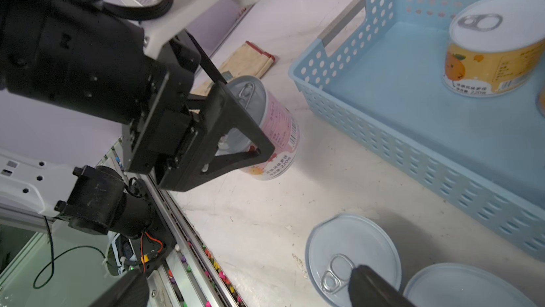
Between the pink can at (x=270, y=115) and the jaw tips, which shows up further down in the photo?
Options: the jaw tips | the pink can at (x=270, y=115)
the jaw tips
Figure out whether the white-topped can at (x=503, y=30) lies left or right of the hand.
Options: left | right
right
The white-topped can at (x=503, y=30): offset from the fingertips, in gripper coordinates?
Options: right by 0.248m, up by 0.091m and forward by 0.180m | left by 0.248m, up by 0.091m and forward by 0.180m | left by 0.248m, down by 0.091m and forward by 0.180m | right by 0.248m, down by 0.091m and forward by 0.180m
right by 0.248m, up by 0.091m and forward by 0.180m
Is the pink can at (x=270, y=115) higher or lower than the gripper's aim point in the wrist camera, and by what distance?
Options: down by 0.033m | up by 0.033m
up by 0.033m
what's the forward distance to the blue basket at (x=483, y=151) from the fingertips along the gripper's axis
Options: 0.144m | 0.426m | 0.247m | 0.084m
0.144m
